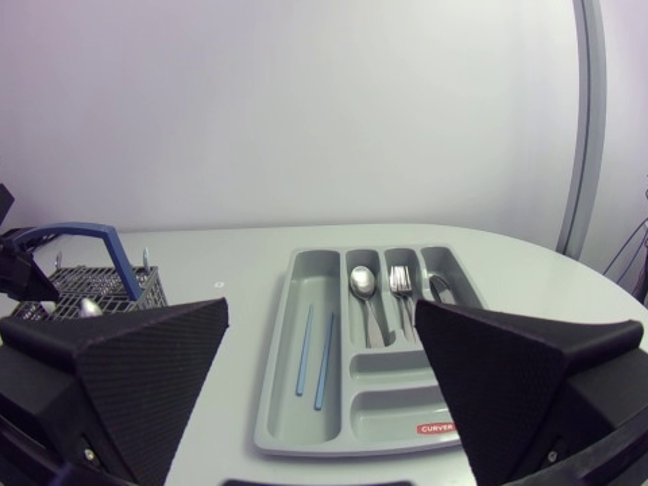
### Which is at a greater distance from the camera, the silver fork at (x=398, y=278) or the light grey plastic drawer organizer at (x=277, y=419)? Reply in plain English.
The silver fork is further away.

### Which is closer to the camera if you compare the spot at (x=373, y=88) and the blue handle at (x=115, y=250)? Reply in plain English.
The blue handle at (x=115, y=250) is nearer the lens.

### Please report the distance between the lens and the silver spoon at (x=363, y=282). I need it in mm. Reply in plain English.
Estimated at 496 mm.

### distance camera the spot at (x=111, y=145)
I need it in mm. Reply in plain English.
681 mm or so.

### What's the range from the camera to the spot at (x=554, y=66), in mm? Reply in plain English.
Roughly 571 mm from the viewpoint.

